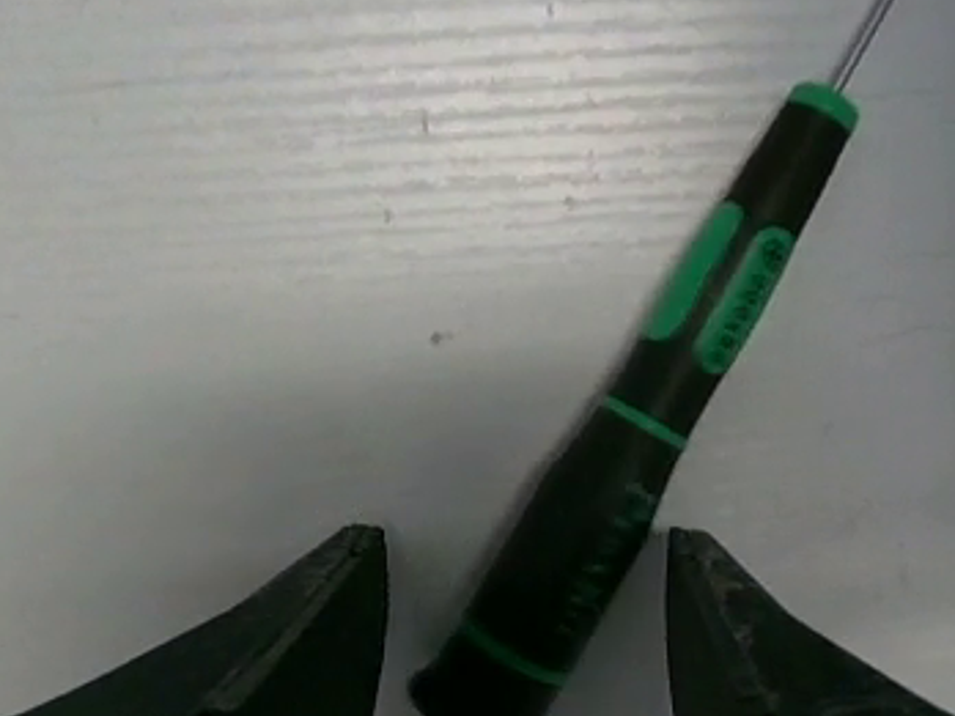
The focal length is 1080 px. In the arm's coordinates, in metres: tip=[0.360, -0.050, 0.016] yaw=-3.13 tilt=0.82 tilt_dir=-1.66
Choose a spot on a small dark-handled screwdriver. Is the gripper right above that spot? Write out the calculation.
Small dark-handled screwdriver: pixel (577, 533)
Spot straight below the gripper: (522, 548)
Gap right in the image ~ 0.008 m
Gap up in the image ~ 0.003 m
Image right, in the arm's axes = (cos(yaw), sin(yaw)) = (cos(-3.13), sin(-3.13)) = (-1.000, -0.012)
Image up, in the arm's axes = (-sin(yaw), cos(yaw)) = (0.012, -1.000)
Move = gap right * image right + gap up * image up = 0.008 * (-1.000, -0.012) + 0.003 * (0.012, -1.000) = (-0.008, -0.003) m
Target = tip + move = (0.360, -0.050) + (-0.008, -0.003) = (0.352, -0.053) m
Distance to move = sqrt((-0.008)**2 + (-0.003)**2) = 0.009 m
Lined up (within 0.02 m)? 0.009 < 0.02, so yes
